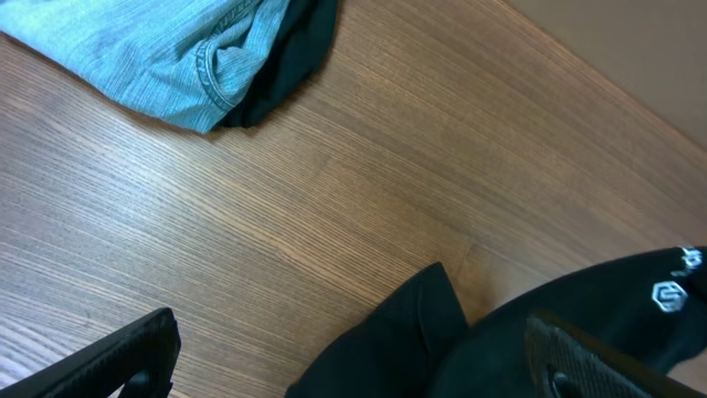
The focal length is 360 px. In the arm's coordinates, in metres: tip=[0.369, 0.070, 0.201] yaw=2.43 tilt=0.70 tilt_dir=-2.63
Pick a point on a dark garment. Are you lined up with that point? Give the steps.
Dark garment: at (305, 33)
Where the gripper would land if lowered straight down: (281, 287)
Offset right in the picture ≈ 0.008 m
Offset up in the picture ≈ 0.219 m
Picture right, in the arm's axes = (cos(yaw), sin(yaw)) = (cos(2.43), sin(2.43)) = (-0.757, 0.653)
Picture up, in the arm's axes = (-sin(yaw), cos(yaw)) = (-0.653, -0.757)
Move = offset right × picture right + offset up × picture up = 0.008 × (-0.757, 0.653) + 0.219 × (-0.653, -0.757) = (-0.149, -0.161) m
New position = tip + move = (0.369, 0.070) + (-0.149, -0.161) = (0.220, -0.091) m
Length of the move = √((-0.149)² + (-0.161)²) = 0.219 m
Lined up (within 0.02 m)? 0.219 ≥ 0.02, so no
